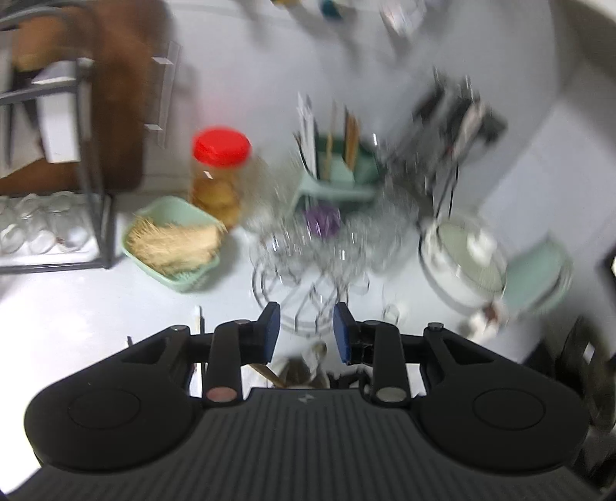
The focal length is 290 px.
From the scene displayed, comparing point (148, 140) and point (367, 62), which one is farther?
point (367, 62)

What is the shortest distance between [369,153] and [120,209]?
1.637 feet

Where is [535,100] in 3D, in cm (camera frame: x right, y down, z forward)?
(70.6, -43.8, 60.2)

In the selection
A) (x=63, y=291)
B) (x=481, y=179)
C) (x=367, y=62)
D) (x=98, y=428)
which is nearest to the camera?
(x=98, y=428)

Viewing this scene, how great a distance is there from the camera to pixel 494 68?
0.489 m

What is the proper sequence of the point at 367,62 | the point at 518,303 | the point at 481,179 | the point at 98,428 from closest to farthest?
1. the point at 98,428
2. the point at 367,62
3. the point at 518,303
4. the point at 481,179

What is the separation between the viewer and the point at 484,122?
61.9 cm

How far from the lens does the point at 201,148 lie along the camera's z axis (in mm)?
393

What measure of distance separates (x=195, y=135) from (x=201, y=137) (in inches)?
2.44

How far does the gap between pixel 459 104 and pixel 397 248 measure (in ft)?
0.967

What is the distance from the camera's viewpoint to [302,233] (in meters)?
0.405

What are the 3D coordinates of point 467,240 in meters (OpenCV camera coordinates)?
(0.266, -0.003, 0.432)

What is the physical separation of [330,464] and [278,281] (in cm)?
45.1

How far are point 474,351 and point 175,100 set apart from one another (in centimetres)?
48.1

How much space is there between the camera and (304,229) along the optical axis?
1.340ft

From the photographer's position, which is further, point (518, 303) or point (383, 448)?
point (518, 303)

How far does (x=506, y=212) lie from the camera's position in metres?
0.889

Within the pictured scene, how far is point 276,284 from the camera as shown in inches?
18.96

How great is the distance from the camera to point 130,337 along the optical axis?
329mm

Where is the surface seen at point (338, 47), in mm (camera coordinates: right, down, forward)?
(51, -322, 397)

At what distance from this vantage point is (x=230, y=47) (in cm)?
34.9

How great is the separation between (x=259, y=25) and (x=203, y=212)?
1.010 feet
